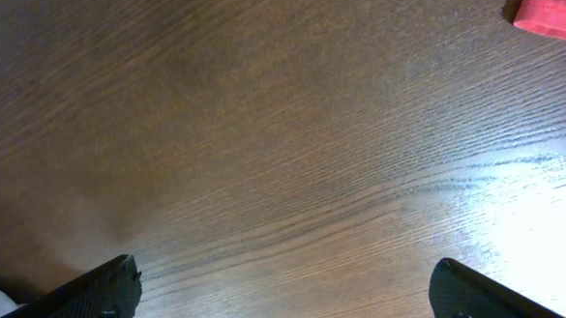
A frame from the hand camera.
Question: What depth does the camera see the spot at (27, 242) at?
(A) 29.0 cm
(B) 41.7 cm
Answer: A

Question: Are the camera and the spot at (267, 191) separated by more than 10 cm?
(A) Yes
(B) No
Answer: A

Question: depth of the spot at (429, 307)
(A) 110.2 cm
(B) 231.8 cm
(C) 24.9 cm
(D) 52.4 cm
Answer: C

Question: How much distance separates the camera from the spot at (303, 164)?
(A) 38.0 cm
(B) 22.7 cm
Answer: B

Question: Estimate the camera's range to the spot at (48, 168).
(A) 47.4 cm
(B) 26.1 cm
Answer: B

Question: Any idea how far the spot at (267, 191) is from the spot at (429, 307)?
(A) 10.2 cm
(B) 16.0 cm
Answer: B

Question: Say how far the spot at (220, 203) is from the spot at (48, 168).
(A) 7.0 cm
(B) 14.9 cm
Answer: B

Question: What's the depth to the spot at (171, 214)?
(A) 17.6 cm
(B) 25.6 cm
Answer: B

